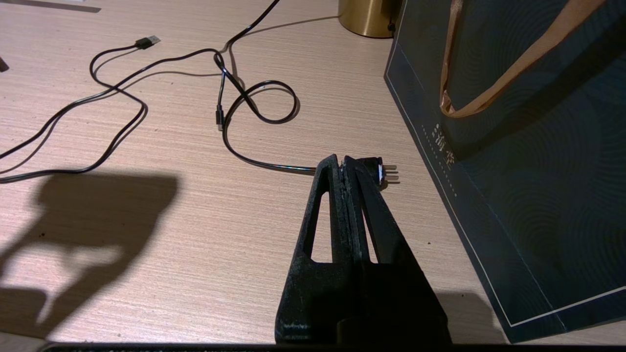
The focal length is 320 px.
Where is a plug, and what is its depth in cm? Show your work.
Pixel: (146, 42)
Opposite edges: (136, 46), (158, 38)
Size in the image = sqrt((158 - 136)^2 + (46 - 38)^2) = 23 px
Physical size ≈ 3.2 cm
Distance = focal length * physical size / size in the image = 320 * 3.2 / 23 = 44.5 cm
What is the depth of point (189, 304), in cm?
24.5
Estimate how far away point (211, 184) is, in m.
0.31
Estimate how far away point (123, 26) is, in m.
0.46
